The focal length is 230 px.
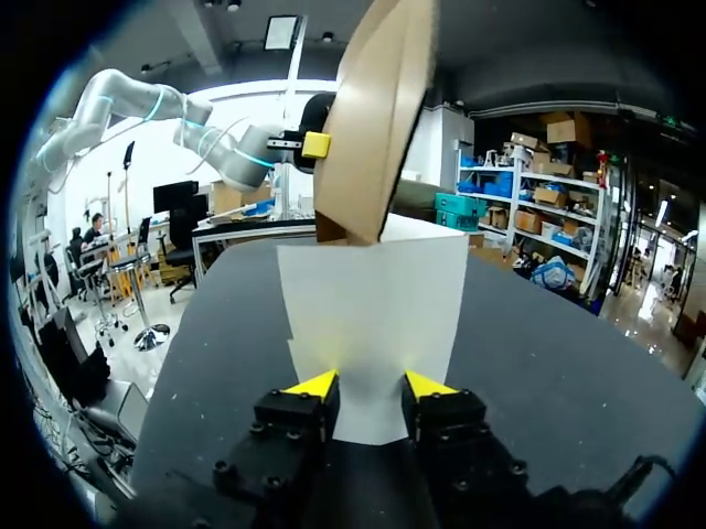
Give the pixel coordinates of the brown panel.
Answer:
(375,110)

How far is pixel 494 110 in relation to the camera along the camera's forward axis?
2.462 meters

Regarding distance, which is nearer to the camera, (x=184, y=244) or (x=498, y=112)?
(x=184, y=244)

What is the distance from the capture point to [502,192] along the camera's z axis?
2470mm

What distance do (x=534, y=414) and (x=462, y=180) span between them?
3802 mm

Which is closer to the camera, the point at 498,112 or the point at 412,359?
the point at 412,359

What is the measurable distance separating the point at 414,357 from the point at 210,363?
0.675ft

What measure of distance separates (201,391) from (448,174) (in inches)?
153.47

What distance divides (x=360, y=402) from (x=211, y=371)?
164mm

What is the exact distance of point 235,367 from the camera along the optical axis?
0.190 metres

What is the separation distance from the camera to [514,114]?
219.2 centimetres

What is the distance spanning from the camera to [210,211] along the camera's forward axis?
7.100ft

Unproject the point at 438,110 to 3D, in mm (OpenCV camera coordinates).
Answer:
(1136, -2777, 2865)

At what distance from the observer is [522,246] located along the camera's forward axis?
2.351m

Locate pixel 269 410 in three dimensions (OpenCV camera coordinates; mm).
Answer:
(-35, 46, 68)

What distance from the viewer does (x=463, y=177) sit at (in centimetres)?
321.7

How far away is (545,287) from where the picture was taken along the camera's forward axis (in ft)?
5.857

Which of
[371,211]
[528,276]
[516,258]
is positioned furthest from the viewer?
[516,258]
